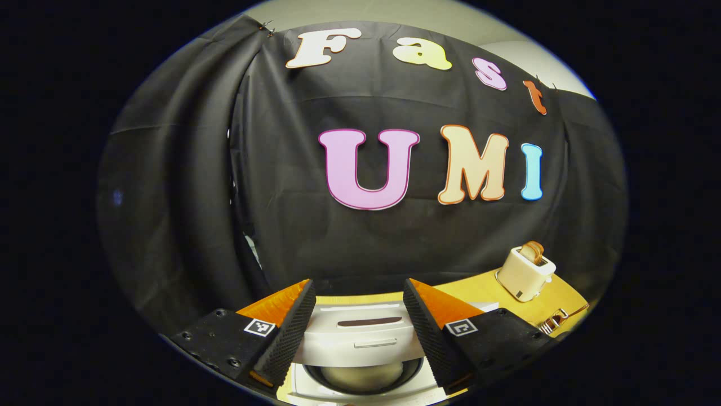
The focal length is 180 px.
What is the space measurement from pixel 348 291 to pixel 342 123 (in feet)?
2.257

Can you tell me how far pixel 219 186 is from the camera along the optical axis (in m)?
0.387

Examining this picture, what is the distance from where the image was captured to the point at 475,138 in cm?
48.2

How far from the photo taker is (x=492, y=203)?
56.9 centimetres

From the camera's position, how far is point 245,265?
1.580 ft

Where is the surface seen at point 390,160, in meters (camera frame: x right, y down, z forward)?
(0.092, -0.161, 0.525)

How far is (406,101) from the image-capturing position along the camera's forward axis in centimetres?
45.7

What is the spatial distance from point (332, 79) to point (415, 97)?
27.9cm

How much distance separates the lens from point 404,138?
493 mm

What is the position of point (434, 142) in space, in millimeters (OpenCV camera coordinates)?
(231, -226, 495)

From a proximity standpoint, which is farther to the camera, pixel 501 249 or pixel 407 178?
pixel 501 249

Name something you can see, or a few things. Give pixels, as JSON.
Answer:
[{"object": "toaster", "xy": [526, 270]}, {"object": "raised lid", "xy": [361, 332]}, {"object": "bare inner pot", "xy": [363, 374]}]

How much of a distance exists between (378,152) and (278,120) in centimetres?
34.0

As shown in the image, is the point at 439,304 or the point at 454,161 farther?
the point at 454,161

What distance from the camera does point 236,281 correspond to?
425 millimetres

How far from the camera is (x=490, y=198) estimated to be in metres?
0.561

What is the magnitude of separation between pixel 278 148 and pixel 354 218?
35.0 cm

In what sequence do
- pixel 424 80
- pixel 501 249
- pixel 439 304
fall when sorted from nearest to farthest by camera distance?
pixel 439 304 < pixel 424 80 < pixel 501 249
